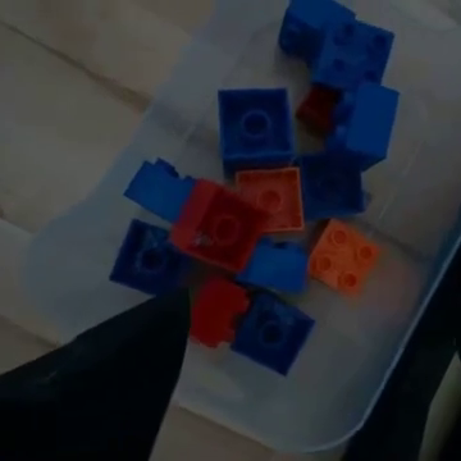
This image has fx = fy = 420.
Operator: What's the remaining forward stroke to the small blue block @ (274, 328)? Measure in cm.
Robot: 8.4
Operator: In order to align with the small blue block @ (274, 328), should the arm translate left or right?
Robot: left
